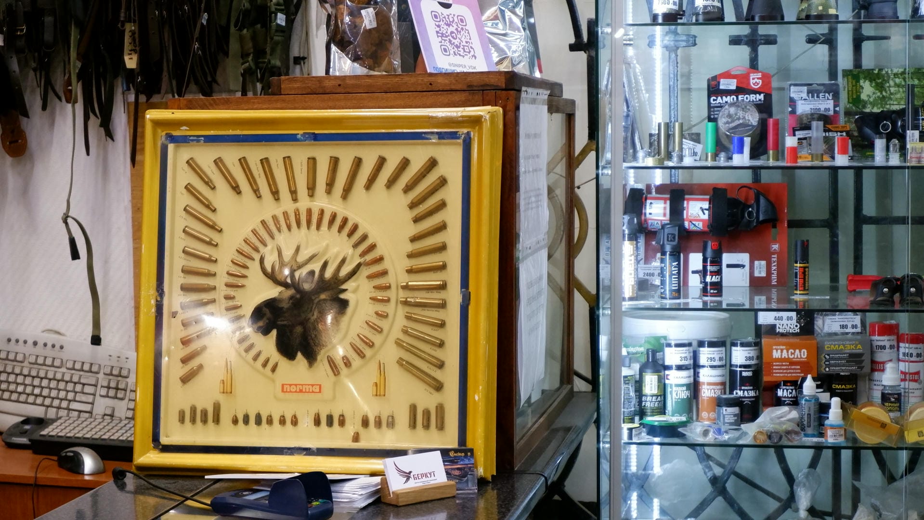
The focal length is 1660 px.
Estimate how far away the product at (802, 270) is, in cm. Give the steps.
Endpoints: (801, 239), (801, 294)
Real size ≈ 9.6 cm
Size in pixels = 294 - 239 = 55 px
Distance from the camera = focal length * real size / size in pixels = 1660 * 9.6 / 55 = 289.7 cm
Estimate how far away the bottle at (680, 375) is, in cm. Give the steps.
Endpoints: (678, 340), (678, 416)
Real size ≈ 13.4 cm
Size in pixels = 416 - 340 = 76 px
Distance from the camera = focal length * real size / size in pixels = 1660 * 13.4 / 76 = 292.7 cm
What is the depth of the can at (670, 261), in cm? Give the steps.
Endpoints: (668, 222), (671, 299)
Real size ≈ 13.2 cm
Size in pixels = sqrt((671 - 668)^2 + (299 - 222)^2) = 77 px
Distance from the camera = focal length * real size / size in pixels = 1660 * 13.2 / 77 = 284.6 cm
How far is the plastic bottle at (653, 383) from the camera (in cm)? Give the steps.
Endpoints: (651, 348), (651, 416)
Real size ≈ 11.9 cm
Size in pixels = 416 - 348 = 68 px
Distance from the camera = focal length * real size / size in pixels = 1660 * 11.9 / 68 = 290.5 cm
